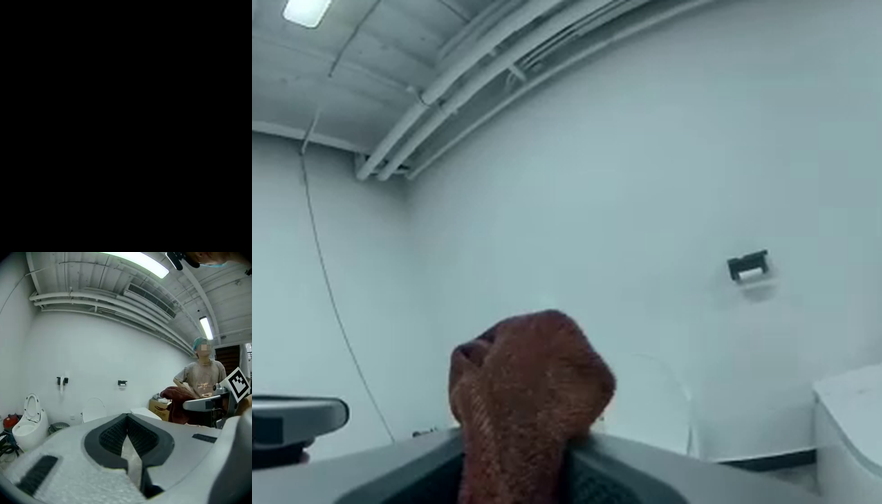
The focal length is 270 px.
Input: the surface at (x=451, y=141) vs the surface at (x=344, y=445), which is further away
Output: the surface at (x=451, y=141)
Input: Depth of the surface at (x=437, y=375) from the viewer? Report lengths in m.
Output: 1.89 m
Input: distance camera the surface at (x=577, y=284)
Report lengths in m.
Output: 1.56 m
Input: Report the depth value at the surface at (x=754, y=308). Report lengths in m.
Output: 1.19 m
